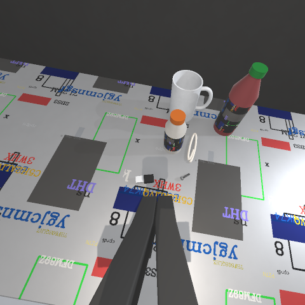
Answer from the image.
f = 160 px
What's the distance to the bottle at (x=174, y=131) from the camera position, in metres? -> 0.326
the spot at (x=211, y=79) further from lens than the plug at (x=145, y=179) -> yes
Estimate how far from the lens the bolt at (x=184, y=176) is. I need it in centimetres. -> 37.0
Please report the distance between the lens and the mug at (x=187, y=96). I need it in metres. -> 0.366
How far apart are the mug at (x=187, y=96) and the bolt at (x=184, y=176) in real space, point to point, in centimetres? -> 18.6
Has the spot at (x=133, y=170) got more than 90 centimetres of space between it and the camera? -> no
